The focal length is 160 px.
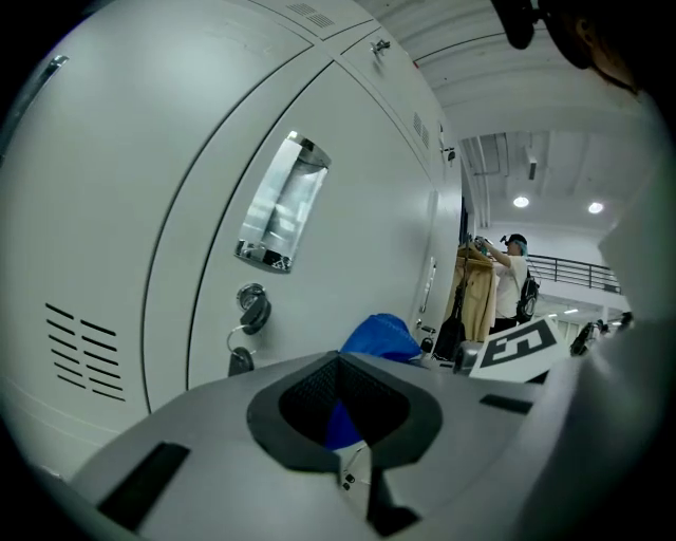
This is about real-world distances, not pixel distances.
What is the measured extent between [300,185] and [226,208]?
0.185 feet

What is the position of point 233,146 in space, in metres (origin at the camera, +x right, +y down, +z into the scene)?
(-0.067, -0.083, 0.078)

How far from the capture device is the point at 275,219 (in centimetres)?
10.5

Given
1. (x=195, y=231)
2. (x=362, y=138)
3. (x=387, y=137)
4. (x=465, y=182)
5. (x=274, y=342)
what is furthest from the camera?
(x=465, y=182)

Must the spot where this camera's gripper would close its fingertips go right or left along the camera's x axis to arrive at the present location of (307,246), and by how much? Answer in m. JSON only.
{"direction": "left", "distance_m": 0.031}

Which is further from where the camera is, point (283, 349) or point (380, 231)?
point (380, 231)

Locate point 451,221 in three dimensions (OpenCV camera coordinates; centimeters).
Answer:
(32.9, -14.5, 38.9)

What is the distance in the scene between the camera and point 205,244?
0.259 feet

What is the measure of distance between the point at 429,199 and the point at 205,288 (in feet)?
1.17

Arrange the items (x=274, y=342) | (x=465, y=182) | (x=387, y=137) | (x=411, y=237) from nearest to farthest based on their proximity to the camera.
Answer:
(x=274, y=342) < (x=387, y=137) < (x=411, y=237) < (x=465, y=182)

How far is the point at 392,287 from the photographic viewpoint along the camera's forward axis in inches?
8.27

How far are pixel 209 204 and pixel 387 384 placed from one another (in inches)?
5.42

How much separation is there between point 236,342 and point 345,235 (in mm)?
127

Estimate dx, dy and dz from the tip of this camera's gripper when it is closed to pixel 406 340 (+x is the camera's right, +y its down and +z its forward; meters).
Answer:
(0.069, 0.024, 0.052)

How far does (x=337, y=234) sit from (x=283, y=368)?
11.2 centimetres

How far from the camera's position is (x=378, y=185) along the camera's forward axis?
16.9 cm

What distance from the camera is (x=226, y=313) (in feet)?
0.30

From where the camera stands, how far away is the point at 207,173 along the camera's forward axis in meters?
0.07

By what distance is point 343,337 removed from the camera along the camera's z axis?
0.534ft

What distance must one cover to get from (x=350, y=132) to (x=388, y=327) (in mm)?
214

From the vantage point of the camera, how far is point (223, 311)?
0.294 ft

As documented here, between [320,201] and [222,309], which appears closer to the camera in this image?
[222,309]

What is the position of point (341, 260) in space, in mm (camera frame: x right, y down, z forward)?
(5, -11, 148)

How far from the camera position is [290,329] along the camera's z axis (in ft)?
0.40

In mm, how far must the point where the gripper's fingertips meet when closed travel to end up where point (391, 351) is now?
77

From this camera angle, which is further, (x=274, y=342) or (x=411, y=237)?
(x=411, y=237)

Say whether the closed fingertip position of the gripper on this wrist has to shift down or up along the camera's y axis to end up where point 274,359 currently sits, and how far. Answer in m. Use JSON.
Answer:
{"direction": "down", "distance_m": 0.019}
